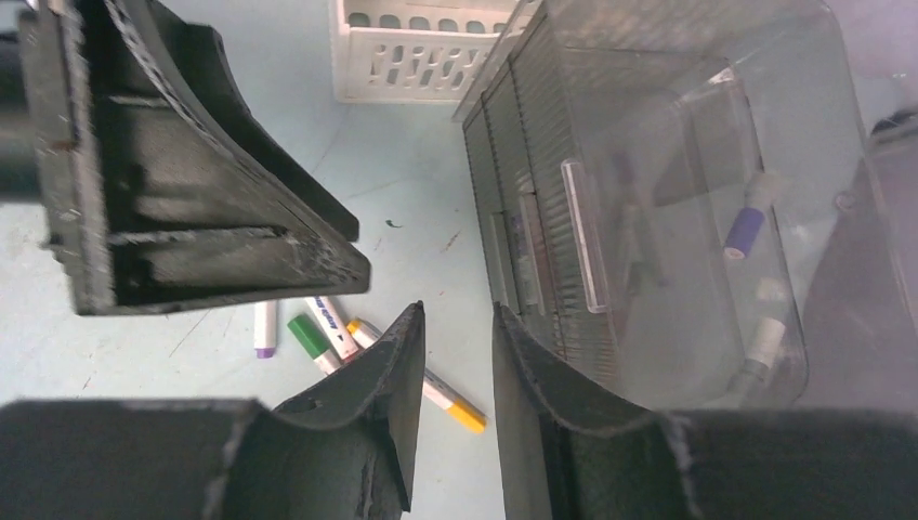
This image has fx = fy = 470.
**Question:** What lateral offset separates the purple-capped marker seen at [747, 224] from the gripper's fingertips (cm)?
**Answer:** right 18cm

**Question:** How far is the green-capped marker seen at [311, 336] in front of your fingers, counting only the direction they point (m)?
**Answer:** about 0.08m

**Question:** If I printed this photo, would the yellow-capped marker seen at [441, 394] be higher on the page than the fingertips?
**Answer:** nope

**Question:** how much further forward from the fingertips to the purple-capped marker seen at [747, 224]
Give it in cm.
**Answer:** about 11cm

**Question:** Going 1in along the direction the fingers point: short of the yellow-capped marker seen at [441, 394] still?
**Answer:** yep

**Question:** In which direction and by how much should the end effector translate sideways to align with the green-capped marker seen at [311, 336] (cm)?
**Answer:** left 10cm

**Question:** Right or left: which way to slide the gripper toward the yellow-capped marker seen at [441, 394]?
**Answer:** left

